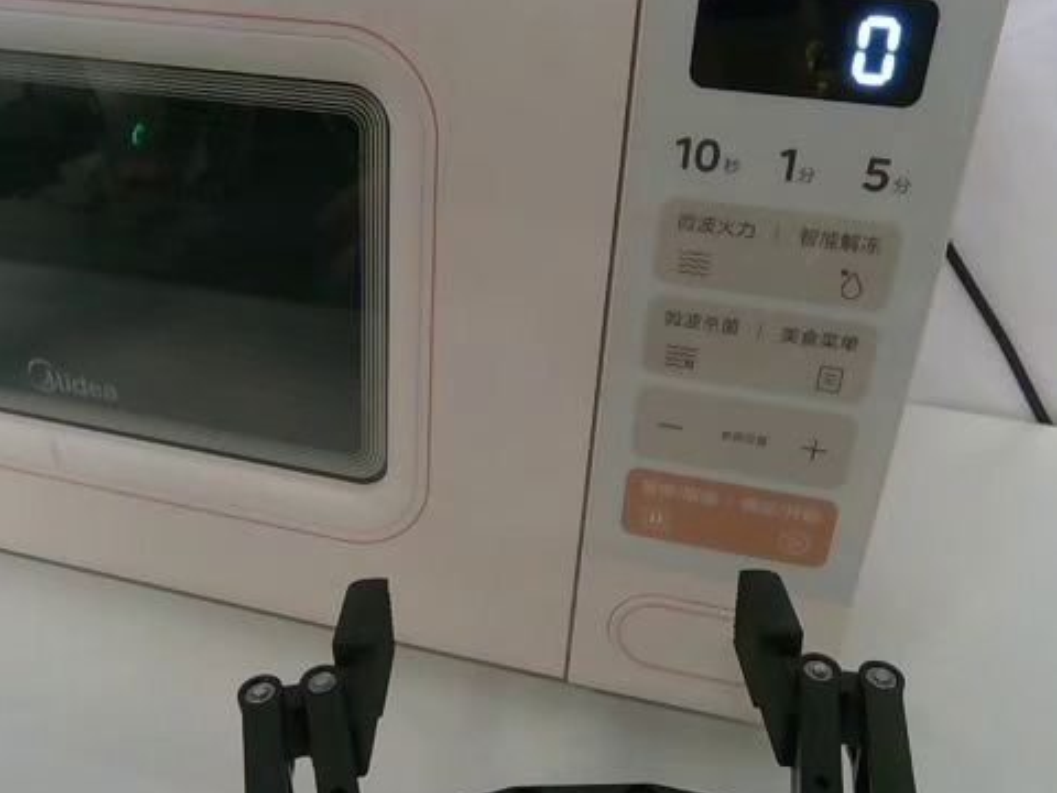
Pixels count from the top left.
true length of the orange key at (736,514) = 59 mm
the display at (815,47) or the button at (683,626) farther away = the button
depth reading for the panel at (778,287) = 221 mm
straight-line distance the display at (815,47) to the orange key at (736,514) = 128 mm
